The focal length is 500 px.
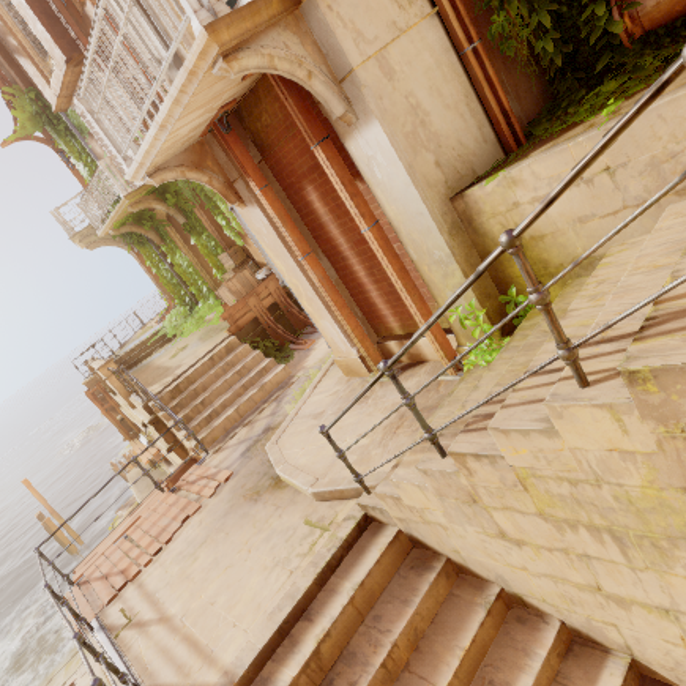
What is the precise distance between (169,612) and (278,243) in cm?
533

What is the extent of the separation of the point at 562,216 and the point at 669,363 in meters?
2.80

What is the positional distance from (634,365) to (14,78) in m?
21.8

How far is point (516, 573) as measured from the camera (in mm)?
4461

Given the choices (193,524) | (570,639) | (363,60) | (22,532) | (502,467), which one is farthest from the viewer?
(22,532)

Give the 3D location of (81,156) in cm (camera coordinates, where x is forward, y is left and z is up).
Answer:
(1802, 965, 677)

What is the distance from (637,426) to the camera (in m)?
2.79

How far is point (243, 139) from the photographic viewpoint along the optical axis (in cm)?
720

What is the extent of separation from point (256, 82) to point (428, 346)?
411 cm

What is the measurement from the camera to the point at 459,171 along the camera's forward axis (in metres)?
5.50

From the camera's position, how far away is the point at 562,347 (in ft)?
9.52

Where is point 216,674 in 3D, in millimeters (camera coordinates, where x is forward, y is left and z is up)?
(4609, 1247, -3272)

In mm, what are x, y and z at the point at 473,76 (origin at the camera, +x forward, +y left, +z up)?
(5373, -1229, 2575)

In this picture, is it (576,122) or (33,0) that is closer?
(576,122)

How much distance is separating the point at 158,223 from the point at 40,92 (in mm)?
6313

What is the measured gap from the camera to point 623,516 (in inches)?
128

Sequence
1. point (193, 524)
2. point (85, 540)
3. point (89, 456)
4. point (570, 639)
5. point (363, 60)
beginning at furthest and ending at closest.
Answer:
point (89, 456)
point (85, 540)
point (193, 524)
point (363, 60)
point (570, 639)

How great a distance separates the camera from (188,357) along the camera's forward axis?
13.7 meters

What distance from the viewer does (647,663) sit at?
4105 millimetres

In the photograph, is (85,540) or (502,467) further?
(85,540)

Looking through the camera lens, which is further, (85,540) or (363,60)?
(85,540)

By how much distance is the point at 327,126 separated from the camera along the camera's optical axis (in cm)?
620

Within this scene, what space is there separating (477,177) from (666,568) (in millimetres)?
3826
